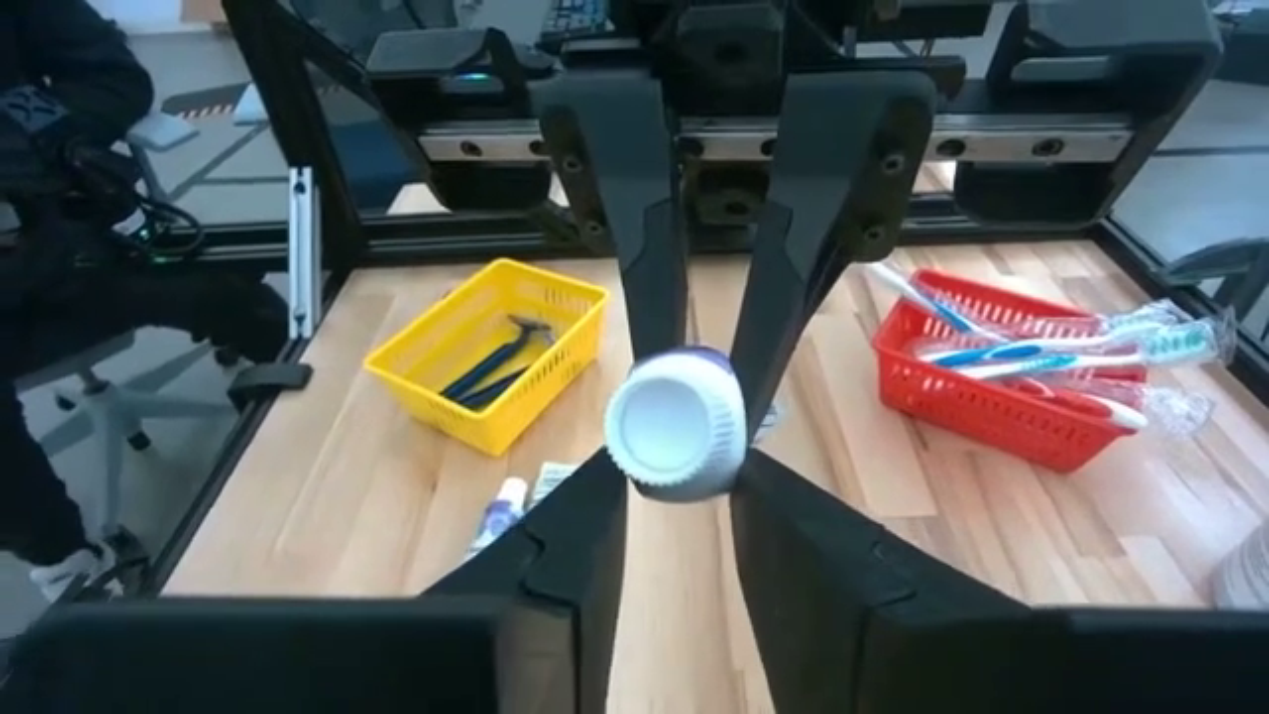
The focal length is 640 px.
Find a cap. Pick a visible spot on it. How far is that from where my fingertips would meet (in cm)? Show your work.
Where the fingertips would meet: at (691, 470), depth ≈ 10.9 cm
Cap: at (677, 405), depth ≈ 8.2 cm
Forward = object depth - fingertip depth = 8.2 - 10.9 = -2.7 cm
Right of the fingertips ≈ -0.4 cm
Down from the fingertips ≈ -1.3 cm
Straight-line distance = √(forward² + right² + down²) = √((-2.7)² + (-0.4)² + (-1.3)²) = 3.0 cm
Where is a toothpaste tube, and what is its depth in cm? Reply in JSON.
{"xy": [504, 506], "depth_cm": 38.5}
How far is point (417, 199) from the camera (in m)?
0.73
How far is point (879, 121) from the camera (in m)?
0.13
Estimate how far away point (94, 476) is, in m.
1.44
